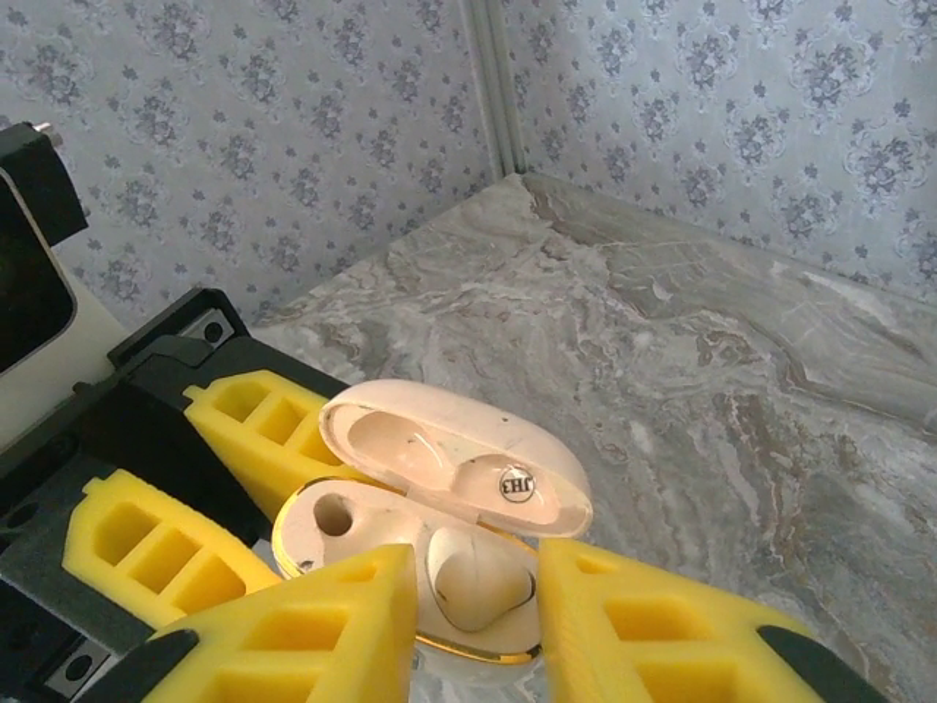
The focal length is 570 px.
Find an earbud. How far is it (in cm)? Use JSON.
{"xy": [479, 582], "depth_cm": 9.5}
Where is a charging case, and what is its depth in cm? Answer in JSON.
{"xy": [470, 475], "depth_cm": 10.4}
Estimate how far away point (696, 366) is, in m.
0.478
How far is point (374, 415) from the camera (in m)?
0.104
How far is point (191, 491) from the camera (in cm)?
14.3
